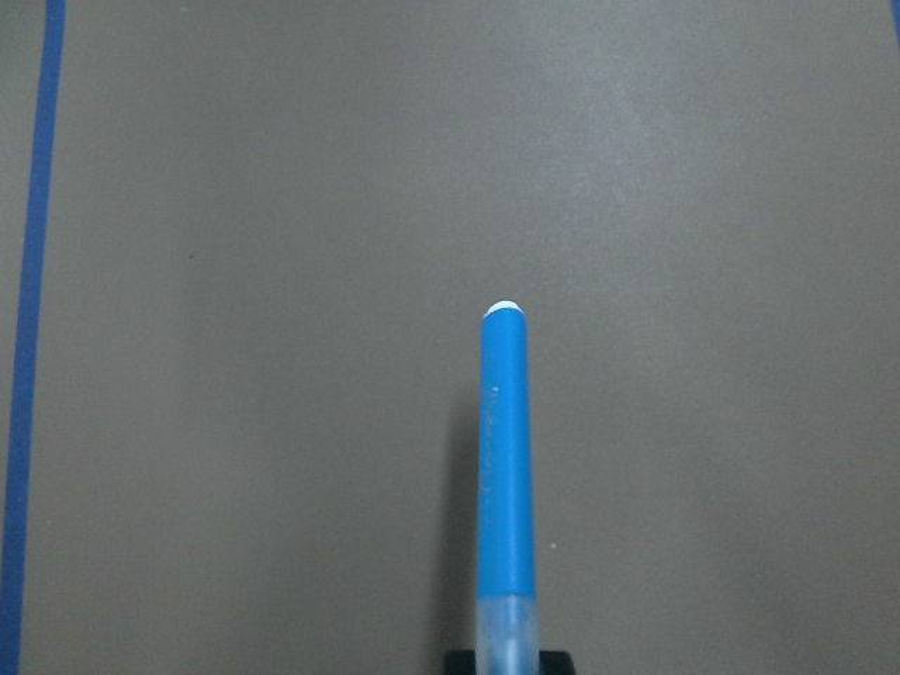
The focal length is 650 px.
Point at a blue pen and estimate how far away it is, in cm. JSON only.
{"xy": [508, 647], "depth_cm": 14.5}
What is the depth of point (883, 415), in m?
0.259
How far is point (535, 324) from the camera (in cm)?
27.4
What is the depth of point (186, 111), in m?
0.303
